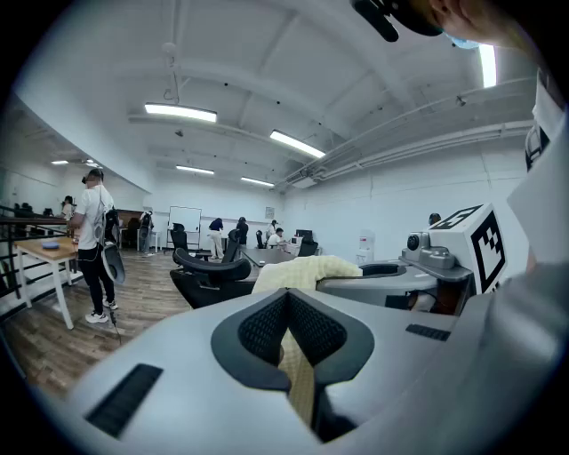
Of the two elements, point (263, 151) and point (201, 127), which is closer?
point (201, 127)

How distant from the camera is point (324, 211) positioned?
4554mm

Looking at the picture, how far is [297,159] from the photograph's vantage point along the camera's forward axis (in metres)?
4.074

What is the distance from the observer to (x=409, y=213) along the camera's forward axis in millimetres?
2300

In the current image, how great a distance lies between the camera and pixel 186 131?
2835 mm

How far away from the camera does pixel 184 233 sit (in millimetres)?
2385

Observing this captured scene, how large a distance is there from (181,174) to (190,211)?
1.685 metres

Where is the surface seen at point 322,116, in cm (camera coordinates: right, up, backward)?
(86.9, 256.4, -261.0)

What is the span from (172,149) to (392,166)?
6687 millimetres

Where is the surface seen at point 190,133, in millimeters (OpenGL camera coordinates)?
(-2713, 2629, -2936)

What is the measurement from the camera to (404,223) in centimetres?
239.1

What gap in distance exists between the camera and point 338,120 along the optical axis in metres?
2.648

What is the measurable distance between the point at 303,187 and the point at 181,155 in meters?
4.866

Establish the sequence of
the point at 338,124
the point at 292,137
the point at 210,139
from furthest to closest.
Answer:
the point at 210,139, the point at 338,124, the point at 292,137

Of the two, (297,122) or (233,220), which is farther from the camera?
(233,220)

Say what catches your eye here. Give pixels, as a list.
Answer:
- wooden table (44, 251)
- person (95, 245)

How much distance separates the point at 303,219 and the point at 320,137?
3.124m

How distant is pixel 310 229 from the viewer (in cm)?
504.7
